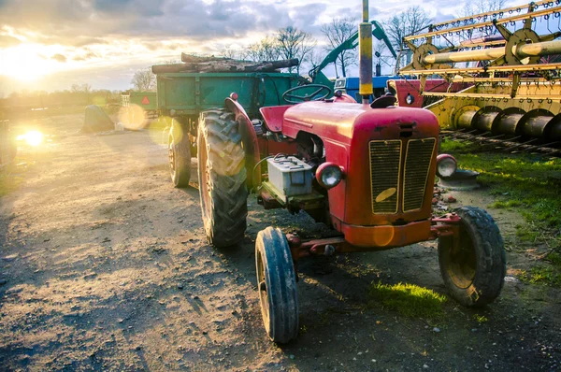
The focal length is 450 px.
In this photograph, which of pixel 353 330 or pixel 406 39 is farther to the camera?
pixel 406 39

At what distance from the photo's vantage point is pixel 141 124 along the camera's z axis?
63.7 feet

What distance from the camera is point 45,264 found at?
4395mm

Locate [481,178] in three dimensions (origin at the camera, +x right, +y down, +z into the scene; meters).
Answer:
(3.16, -0.12, 7.04)

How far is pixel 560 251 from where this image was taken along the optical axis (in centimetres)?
412

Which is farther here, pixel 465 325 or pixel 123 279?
pixel 123 279

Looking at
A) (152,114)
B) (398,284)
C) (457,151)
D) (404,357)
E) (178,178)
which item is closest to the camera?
(404,357)

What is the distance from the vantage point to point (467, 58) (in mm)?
7578

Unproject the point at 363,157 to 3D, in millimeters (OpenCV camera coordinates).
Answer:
(516, -178, 2807)

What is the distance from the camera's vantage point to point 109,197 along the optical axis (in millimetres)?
6879

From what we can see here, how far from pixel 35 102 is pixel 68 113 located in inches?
211

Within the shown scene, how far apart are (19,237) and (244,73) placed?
383 cm

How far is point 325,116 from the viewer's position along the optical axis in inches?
131

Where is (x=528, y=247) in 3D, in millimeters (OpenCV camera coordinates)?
(2391, 590, 4332)

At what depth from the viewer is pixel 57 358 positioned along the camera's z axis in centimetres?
287

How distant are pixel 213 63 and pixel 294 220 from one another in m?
3.90

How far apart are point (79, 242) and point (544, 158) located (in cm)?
803

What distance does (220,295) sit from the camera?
12.0 ft

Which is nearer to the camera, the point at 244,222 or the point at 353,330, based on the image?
the point at 353,330

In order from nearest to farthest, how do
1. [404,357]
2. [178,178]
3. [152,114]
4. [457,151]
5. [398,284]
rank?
[404,357] → [398,284] → [178,178] → [457,151] → [152,114]

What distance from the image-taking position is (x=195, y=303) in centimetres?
354

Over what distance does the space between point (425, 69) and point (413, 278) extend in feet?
22.2

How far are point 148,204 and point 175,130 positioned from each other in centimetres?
134
